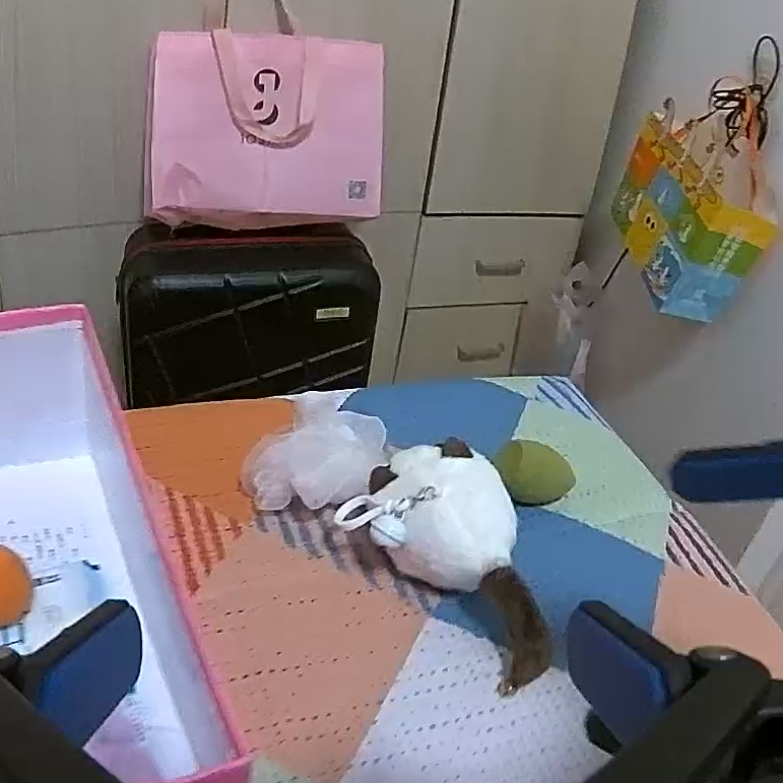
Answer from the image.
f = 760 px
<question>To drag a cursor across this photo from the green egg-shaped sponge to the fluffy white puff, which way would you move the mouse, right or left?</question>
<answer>left</answer>
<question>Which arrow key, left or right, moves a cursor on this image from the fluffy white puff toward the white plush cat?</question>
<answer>right</answer>
